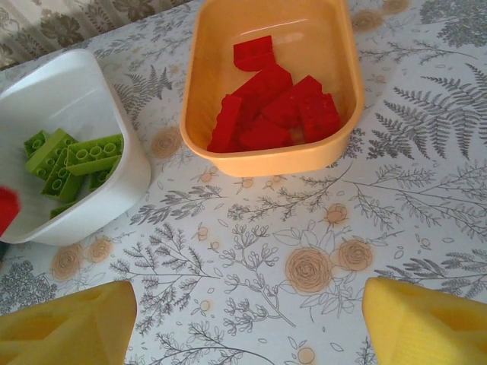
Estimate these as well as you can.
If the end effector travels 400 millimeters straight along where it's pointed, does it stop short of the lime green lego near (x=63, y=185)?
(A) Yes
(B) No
(B)
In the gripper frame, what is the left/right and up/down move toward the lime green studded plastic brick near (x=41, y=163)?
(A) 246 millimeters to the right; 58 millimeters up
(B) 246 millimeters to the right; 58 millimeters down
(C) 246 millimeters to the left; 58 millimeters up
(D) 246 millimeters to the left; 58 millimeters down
(D)
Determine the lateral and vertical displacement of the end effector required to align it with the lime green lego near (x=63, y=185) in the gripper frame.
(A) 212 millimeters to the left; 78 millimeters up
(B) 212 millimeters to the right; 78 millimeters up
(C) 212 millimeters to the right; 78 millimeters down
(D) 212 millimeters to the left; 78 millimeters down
(D)
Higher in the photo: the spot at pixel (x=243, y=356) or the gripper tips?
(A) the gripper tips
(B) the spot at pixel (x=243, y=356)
(A)
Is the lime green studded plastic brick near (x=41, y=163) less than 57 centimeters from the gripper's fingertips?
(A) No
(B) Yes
(B)
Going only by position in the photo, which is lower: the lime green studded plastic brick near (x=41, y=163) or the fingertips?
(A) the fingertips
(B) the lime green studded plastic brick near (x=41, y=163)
(A)
